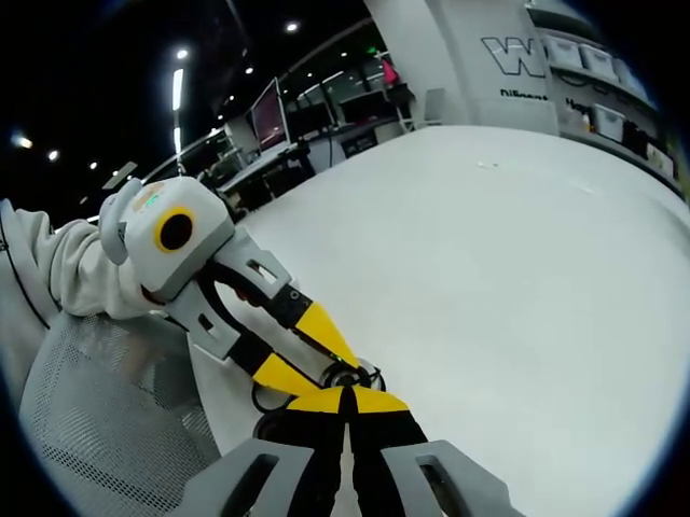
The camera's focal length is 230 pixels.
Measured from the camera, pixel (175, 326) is twenty-seven centimetres away.
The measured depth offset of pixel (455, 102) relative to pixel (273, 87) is ninety-seven centimetres.
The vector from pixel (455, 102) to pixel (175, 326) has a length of two hundred thirty-seven centimetres.
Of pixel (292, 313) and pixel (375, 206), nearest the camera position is pixel (292, 313).
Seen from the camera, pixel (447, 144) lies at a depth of fifty-four centimetres.
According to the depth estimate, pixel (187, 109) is two hundred fifty-four centimetres from the camera.
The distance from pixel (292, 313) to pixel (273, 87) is seventy-two centimetres.
